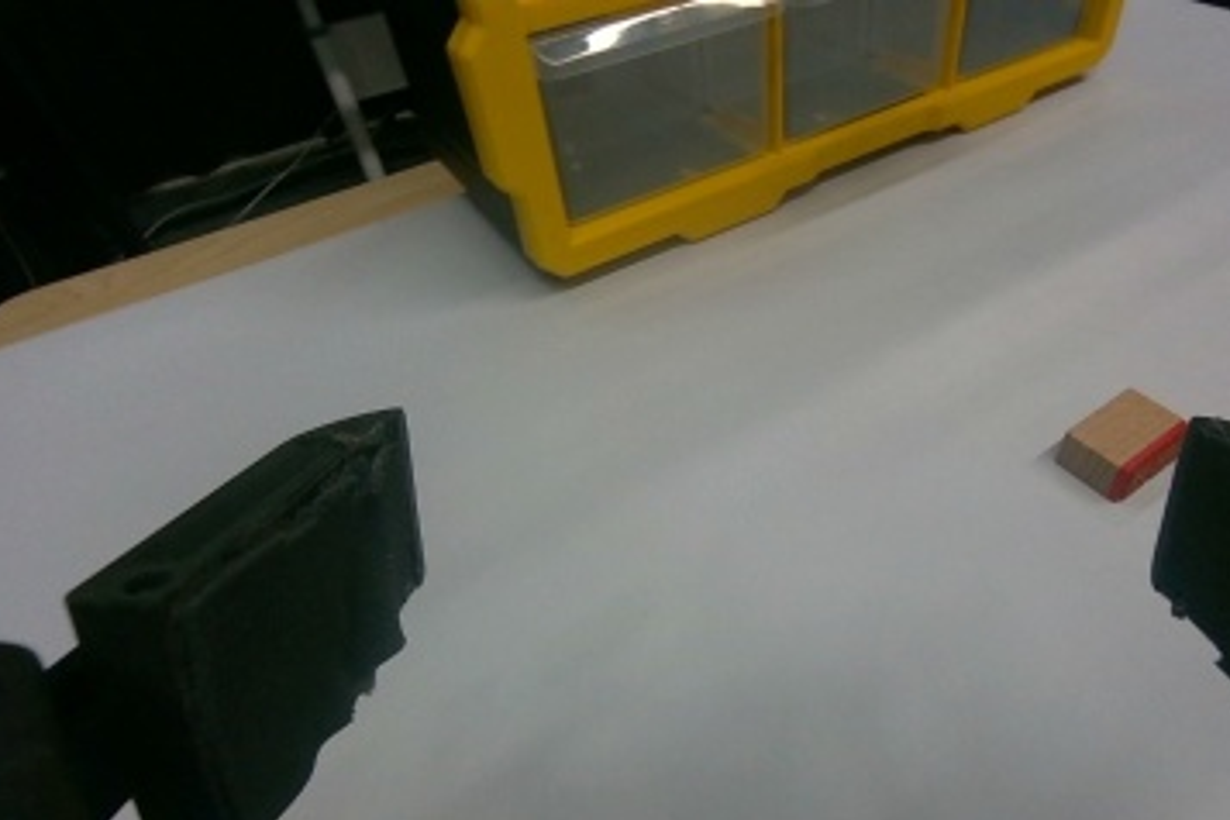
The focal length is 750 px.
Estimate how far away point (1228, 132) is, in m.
0.419
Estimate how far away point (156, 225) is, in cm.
158.3
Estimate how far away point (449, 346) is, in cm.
32.4
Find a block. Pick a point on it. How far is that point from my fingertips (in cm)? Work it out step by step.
Where the fingertips would meet: at (780, 463), depth: about 11.4 cm
Block: at (1121, 446), depth: about 23.8 cm
Forward = object depth - fingertip depth = 23.8 - 11.4 = 12.4 cm
Right of the fingertips: about 12.0 cm
Down from the fingertips: about 0.3 cm
Distance = sqrt(forward^2 + right^2 + down^2) = sqrt(12.4^2 + 12.0^2 + 0.3^2) = 17.3 cm
